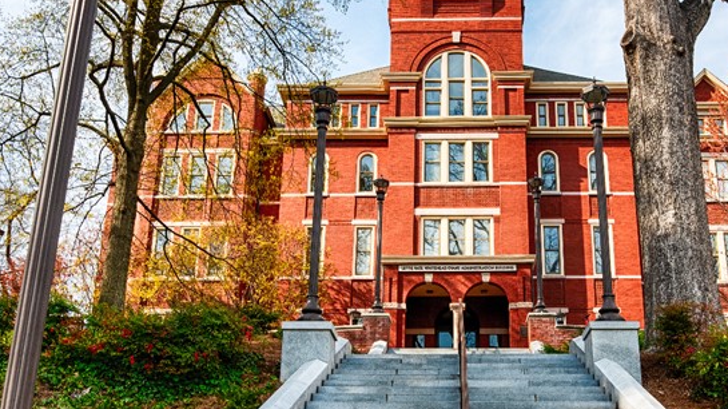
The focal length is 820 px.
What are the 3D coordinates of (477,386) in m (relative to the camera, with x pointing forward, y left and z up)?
(10.77, -1.51, -2.40)

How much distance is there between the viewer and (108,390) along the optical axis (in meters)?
10.3

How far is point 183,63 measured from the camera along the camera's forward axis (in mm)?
16242

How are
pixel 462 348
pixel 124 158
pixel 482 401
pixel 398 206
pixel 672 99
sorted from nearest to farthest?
pixel 462 348 < pixel 482 401 < pixel 672 99 < pixel 124 158 < pixel 398 206

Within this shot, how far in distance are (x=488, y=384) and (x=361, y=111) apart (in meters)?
26.4

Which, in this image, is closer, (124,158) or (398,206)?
(124,158)

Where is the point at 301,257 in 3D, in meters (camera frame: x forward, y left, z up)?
(32.01, 2.31, -2.01)

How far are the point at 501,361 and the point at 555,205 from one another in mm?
22919

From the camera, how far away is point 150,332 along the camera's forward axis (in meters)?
11.0

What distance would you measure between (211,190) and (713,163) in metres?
23.0

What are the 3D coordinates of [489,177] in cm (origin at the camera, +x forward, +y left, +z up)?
(3253, -505, 110)

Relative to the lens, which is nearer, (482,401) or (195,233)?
(482,401)

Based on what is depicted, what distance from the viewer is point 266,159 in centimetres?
1907

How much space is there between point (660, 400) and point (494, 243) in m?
22.2

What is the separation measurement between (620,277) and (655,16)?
72.6ft

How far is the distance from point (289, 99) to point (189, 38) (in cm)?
274

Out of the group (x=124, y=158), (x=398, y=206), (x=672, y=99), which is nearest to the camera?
(x=672, y=99)

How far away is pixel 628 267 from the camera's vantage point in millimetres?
32866

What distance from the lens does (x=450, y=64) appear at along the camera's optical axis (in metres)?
34.3

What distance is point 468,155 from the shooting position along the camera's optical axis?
108ft

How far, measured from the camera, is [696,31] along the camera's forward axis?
42.6 ft

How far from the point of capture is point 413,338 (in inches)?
1273
